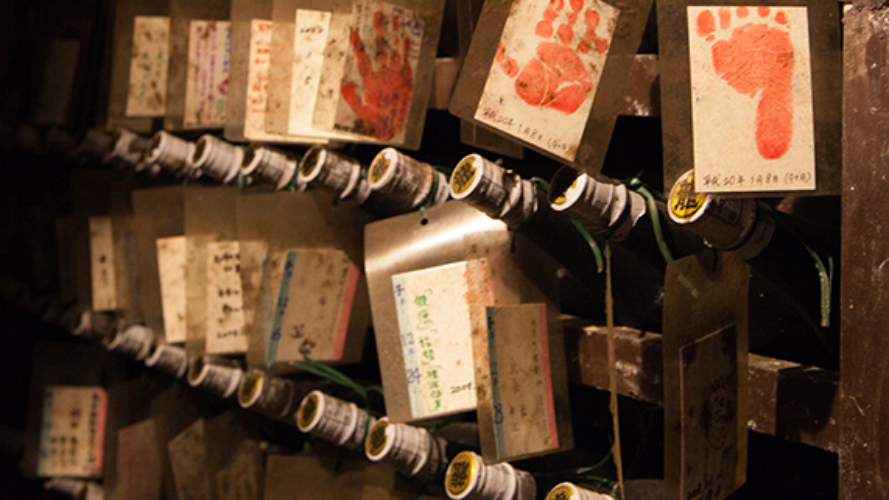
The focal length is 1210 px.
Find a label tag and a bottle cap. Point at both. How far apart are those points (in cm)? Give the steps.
Label tag: pixel (547, 64), depth ≈ 88.3 cm
Bottle cap: pixel (721, 218), depth ≈ 78.4 cm
Difference across the image ≈ 15.1 cm
Depth difference = 88.3 - 78.4 = 9.9 cm
Total distance = sqrt(difference across the image^2 + depth difference^2) = sqrt(15.1^2 + 9.9^2) = 18.1 cm
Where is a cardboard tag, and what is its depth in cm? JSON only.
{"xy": [704, 382], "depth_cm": 81.9}
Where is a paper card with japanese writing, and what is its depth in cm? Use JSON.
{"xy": [709, 421], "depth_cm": 82.3}
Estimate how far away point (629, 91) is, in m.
0.90
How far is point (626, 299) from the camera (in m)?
1.02
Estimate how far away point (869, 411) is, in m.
0.73
